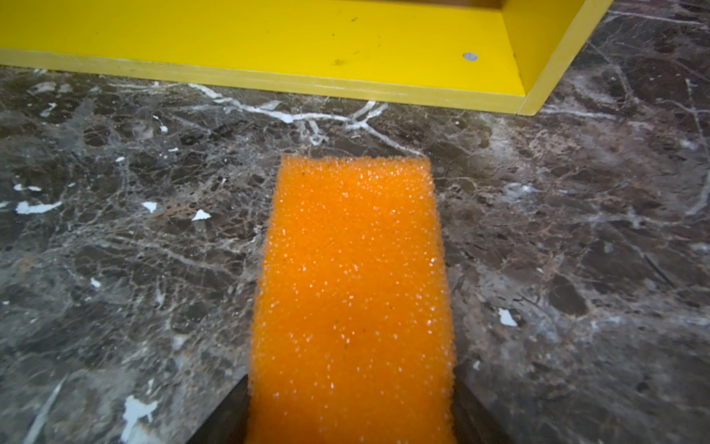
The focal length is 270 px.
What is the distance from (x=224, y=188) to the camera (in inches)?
5.71

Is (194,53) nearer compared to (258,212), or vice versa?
(258,212)

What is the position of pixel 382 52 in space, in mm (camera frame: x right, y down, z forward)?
(19, -108, 191)

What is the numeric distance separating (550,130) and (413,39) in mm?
108

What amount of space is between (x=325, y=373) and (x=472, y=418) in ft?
0.145

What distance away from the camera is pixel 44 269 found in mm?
119

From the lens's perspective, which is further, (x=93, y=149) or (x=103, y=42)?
(x=103, y=42)

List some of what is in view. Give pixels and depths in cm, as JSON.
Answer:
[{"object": "orange sponge", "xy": [354, 254], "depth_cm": 10.4}, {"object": "counter", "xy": [89, 233], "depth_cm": 12.9}]

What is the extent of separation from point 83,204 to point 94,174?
0.019 meters

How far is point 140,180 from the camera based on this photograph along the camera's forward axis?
0.146 metres

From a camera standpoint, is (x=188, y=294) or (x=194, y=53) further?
(x=194, y=53)

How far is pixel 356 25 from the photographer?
207 millimetres

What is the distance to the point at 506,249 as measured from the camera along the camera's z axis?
0.434 feet

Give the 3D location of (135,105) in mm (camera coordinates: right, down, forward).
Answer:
(-144, -71, 176)

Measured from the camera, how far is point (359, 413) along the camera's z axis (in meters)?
0.079

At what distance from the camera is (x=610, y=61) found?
8.46 inches

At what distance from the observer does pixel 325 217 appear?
113 mm

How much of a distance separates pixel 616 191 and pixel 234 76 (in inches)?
9.35
